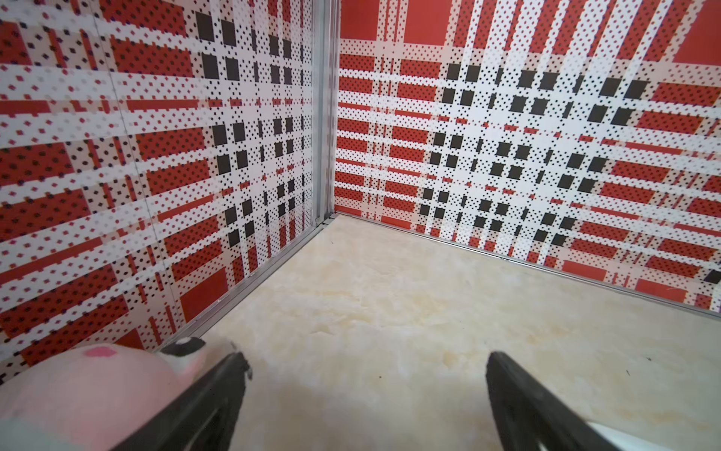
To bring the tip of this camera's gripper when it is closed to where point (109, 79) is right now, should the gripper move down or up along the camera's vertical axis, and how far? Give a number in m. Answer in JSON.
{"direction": "up", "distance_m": 0.158}

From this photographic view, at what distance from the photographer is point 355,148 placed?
1.705ft

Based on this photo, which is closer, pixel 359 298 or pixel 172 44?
pixel 172 44

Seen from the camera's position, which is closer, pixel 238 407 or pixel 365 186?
pixel 238 407

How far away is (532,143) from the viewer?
0.42 m

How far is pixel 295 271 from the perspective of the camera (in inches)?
14.51

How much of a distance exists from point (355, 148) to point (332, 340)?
0.36 meters

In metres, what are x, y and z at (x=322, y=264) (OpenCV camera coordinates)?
(-0.062, 0.059, 0.389)

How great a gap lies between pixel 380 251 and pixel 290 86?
0.29 meters

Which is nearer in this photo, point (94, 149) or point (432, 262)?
point (94, 149)

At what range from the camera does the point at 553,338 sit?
12.08 inches

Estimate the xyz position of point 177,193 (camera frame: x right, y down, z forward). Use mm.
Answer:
(-201, -30, 274)

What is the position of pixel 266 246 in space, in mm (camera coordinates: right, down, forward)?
(-166, 38, 436)

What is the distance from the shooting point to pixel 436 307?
1.090ft

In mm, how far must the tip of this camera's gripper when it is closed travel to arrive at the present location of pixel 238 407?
48

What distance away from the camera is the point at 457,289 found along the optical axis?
36.9 cm

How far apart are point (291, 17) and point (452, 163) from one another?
1.125 ft

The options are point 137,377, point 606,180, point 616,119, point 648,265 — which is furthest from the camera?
point 648,265

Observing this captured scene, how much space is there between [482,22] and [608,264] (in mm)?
452

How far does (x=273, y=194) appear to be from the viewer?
1.399 ft

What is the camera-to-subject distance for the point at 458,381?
0.811 ft

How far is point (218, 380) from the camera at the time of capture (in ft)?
0.26

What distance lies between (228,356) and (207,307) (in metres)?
0.31

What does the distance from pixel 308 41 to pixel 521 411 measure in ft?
1.64

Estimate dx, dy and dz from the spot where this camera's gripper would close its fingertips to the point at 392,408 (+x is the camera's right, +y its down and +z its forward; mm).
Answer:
(26, 101, 125)

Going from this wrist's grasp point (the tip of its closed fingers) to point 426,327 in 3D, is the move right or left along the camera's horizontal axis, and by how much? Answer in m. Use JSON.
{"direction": "right", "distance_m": 0.075}

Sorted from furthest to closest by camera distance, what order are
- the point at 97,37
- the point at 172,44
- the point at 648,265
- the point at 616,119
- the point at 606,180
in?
the point at 648,265 > the point at 606,180 > the point at 616,119 > the point at 172,44 > the point at 97,37
